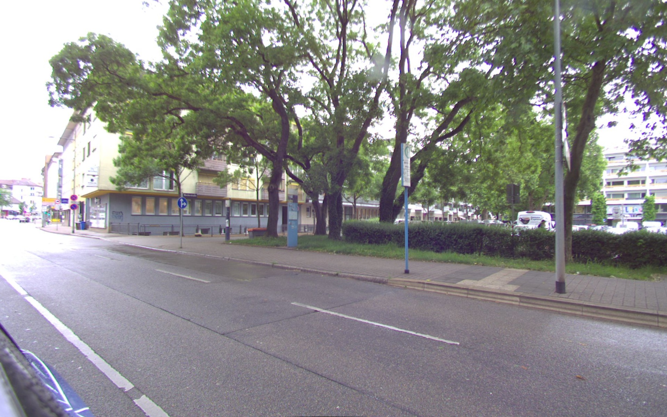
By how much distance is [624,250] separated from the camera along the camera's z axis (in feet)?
34.8

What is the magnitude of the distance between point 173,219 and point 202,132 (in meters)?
19.4

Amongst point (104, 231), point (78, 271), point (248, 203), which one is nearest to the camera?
point (78, 271)

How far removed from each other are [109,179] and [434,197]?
2503 centimetres

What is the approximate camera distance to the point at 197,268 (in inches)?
434

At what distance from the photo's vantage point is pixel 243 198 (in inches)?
1671

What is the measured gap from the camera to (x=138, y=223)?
3394 cm

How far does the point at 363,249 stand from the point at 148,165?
18.2 m

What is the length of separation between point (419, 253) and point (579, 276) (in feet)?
17.9

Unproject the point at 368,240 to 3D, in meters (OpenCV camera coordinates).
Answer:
(1.92, 1.57, 16.71)

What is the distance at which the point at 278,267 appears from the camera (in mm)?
11488

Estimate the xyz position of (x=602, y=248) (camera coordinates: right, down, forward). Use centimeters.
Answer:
(873, 128, 1101)

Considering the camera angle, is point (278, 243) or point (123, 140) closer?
point (278, 243)

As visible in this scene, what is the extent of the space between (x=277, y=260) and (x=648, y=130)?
14079 millimetres

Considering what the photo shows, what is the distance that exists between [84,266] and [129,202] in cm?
2521

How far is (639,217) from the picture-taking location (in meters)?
77.2

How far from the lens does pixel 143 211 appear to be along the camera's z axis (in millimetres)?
34322

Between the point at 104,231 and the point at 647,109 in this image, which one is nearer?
the point at 647,109

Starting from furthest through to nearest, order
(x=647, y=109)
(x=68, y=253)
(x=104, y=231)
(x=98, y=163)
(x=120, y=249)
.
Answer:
(x=104, y=231) → (x=98, y=163) → (x=120, y=249) → (x=68, y=253) → (x=647, y=109)

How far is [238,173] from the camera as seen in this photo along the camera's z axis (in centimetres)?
3639

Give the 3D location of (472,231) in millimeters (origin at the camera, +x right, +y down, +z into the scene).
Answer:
(5623, 933, 13535)

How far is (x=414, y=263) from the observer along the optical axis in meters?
11.0

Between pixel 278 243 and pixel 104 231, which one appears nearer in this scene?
pixel 278 243
